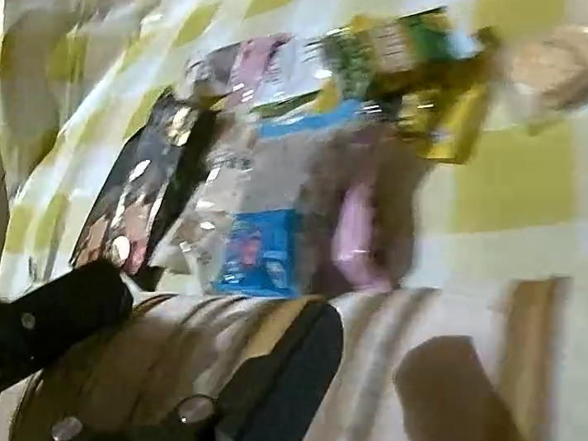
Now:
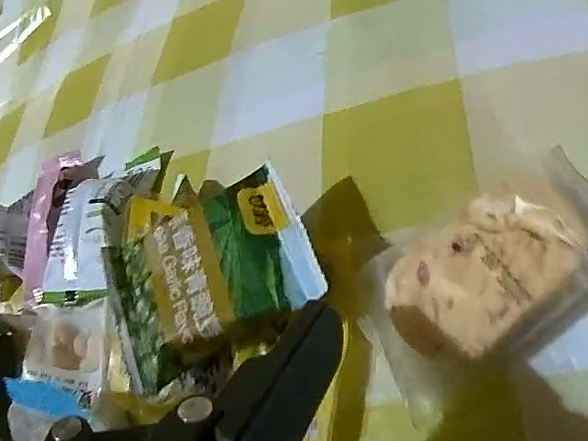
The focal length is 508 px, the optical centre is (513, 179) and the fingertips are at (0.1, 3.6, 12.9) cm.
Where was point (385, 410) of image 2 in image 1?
[493, 133]
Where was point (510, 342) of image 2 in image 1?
[571, 85]
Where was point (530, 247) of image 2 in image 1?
out of view
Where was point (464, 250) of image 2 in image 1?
[553, 44]
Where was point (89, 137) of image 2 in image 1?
[290, 17]
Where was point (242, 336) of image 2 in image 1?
[421, 79]
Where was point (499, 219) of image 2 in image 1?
[574, 32]
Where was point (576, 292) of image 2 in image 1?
out of view
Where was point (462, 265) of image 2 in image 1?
[551, 49]
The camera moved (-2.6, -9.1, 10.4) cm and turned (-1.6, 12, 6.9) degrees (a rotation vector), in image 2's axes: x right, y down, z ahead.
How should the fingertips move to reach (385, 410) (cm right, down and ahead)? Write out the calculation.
Match in image 1: (493, 133)
Lens distortion: too large to triangulate
Estimated depth ≈ 13.0 cm
Right of the camera ≈ -3.6 cm
Down from the camera ≈ 6.6 cm
From the fingertips = (right, down, depth) − fingertips = (-3.6, 6.6, 13.0) − (0.1, 3.6, 12.9) = (-3.7, 3.0, 0.1) cm
Is that point where the fingertips would close? no
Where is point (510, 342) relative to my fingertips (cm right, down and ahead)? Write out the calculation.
Match in image 1: (571, 85)
Lens distortion: small
Without the rotation = (571, 85) rotated by (1.6, -12, -6.9) degrees = (452, 70)
Disparity in y = 70 − 342 = -272 px
Pixels from centre = 70 − 179 = -109 px
Depth = (focal length × move down − pixels from centre × move ahead) / disparity = (508 × (-9.1) − (-109) × 10.4) / (-272) = (-4622.8 − (-1133.6)) / (-272) = -3489.2 / (-272) = 12.8 cm
Right of the camera ≈ -0.1 cm
Down from the camera ≈ 4.3 cm
From the fingertips = (right, down, depth) − fingertips = (-0.1, 4.3, 12.8) − (0.1, 3.6, 12.9) = (-0.2, 0.7, -0.1) cm
Is that point where the fingertips would close? yes
